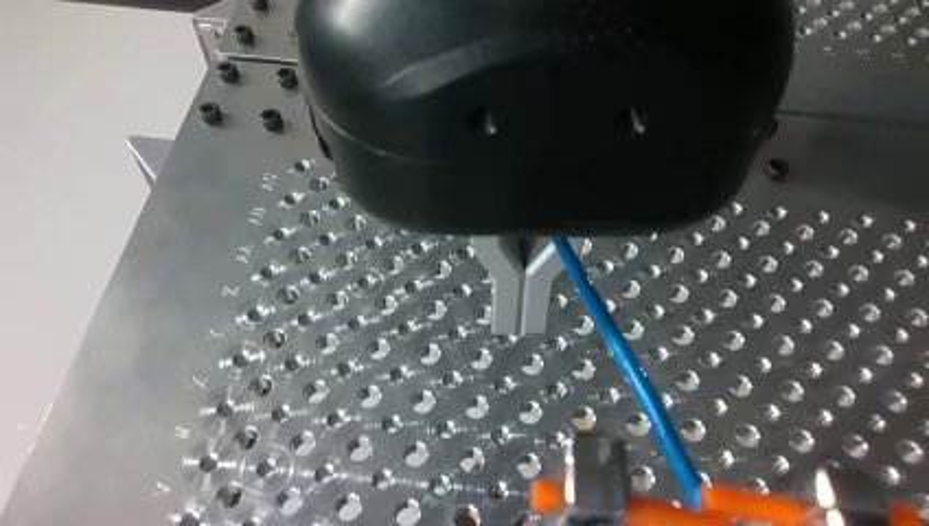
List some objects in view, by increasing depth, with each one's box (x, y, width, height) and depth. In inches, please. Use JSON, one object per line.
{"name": "black metal bolt", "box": [261, 110, 22, 22], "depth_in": 12.5}
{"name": "black metal bolt", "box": [199, 103, 24, 22], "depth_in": 12.6}
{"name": "black metal bolt", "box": [765, 158, 24, 24], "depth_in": 12.6}
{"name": "black metal bolt", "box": [276, 68, 22, 22], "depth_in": 13.2}
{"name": "black metal bolt", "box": [217, 61, 22, 22], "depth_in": 13.2}
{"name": "black metal bolt", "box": [234, 24, 20, 22], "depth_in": 14.0}

